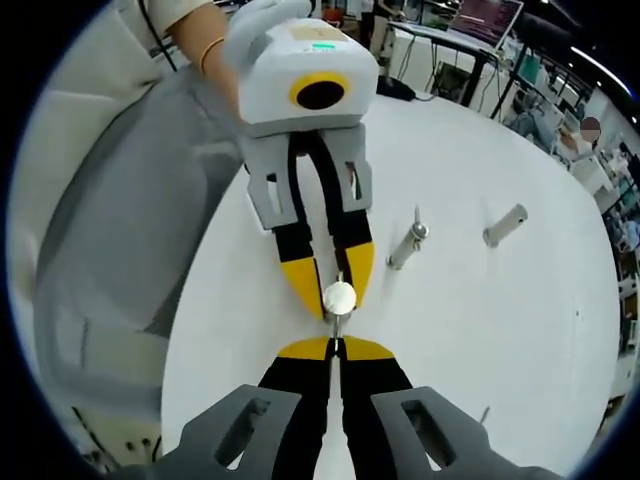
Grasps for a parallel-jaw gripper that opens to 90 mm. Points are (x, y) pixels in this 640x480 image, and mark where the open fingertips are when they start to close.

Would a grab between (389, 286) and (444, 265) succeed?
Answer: No

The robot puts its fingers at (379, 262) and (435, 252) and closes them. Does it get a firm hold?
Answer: Yes

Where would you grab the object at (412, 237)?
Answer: [[378, 259], [432, 241]]

